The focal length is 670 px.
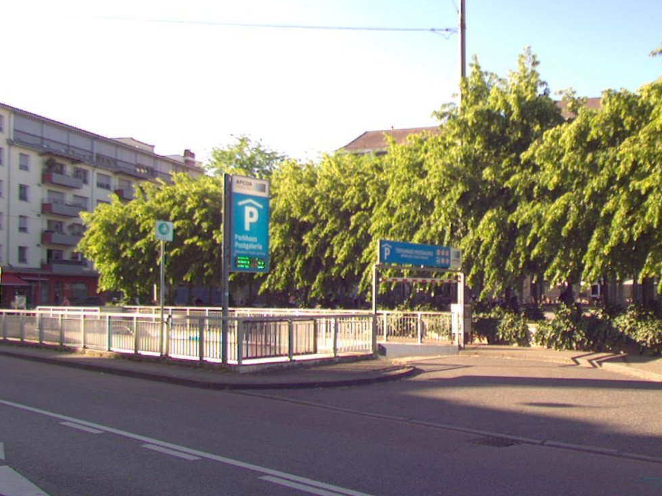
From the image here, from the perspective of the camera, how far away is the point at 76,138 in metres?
72.1

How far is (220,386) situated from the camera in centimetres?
1226

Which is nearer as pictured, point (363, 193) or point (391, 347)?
point (391, 347)

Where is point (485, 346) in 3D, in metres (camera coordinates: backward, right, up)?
(-20.39, 4.82, -2.95)

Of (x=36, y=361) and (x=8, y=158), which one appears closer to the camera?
(x=36, y=361)

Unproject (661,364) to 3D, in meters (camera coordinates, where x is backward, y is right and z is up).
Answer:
(-13.53, 6.98, -2.39)

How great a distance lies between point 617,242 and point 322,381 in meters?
7.75

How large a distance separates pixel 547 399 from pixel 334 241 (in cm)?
1751

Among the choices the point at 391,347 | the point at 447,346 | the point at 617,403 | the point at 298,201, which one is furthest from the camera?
the point at 298,201

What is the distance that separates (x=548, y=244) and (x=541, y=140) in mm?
3169

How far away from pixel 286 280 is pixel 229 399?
19263 millimetres

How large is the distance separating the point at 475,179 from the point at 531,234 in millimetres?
2848

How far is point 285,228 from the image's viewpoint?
2911cm

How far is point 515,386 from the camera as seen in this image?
11.8 meters

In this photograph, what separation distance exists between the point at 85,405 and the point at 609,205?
12252 millimetres

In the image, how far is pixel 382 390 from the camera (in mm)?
11579

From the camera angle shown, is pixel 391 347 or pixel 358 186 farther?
pixel 358 186

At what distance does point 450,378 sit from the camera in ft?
42.0

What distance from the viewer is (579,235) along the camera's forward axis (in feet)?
54.4

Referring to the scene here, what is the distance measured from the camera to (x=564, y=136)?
55.5ft

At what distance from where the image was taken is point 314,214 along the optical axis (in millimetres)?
28763

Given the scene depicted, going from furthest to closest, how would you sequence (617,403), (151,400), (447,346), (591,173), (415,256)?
(447,346) > (415,256) > (591,173) > (151,400) > (617,403)

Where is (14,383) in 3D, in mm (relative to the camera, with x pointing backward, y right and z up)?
(-13229, -5905, -2500)
